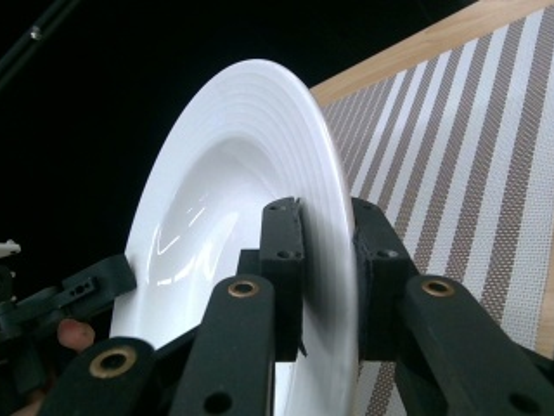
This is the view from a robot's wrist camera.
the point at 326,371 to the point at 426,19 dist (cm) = 142.8
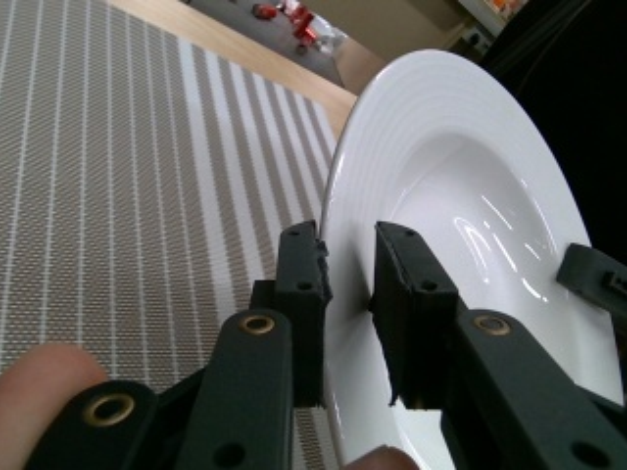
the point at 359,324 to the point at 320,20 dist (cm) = 276.3
